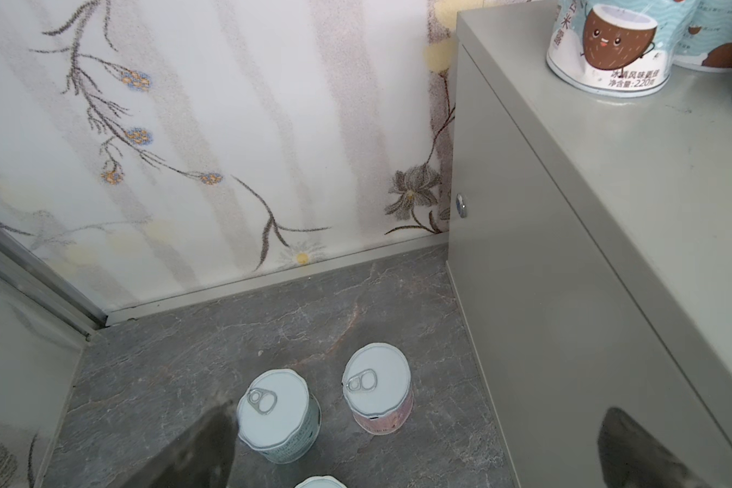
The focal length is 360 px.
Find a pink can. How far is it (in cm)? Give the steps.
Pixel: (376, 378)
Endpoints: (343, 392), (410, 385)
Size in pixels = √((410 − 343)² + (392 − 385)²) = 67 px
Actual size ≈ 7.2 cm
Depth = focal length × actual size / size in pixels = 360 × 7.2 / 67 = 38.7 cm
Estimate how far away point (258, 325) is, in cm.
50.9
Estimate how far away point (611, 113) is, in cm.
20.5
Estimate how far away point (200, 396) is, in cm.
45.0
